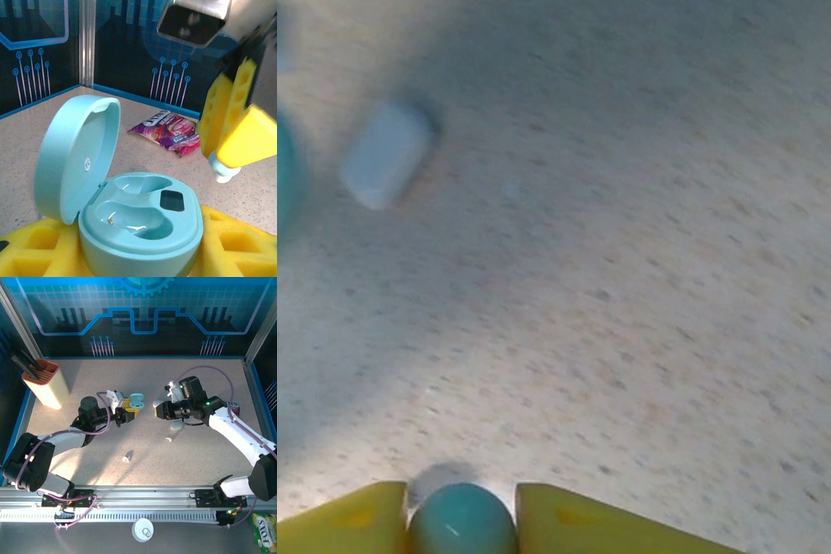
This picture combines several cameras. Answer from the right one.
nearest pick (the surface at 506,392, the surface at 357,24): The surface at 506,392.
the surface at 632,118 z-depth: 30 cm.
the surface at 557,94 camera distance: 32 cm.
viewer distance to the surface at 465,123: 34 cm.
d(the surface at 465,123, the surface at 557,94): 5 cm.
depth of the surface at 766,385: 26 cm.
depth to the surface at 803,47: 27 cm.
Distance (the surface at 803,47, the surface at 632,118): 7 cm.
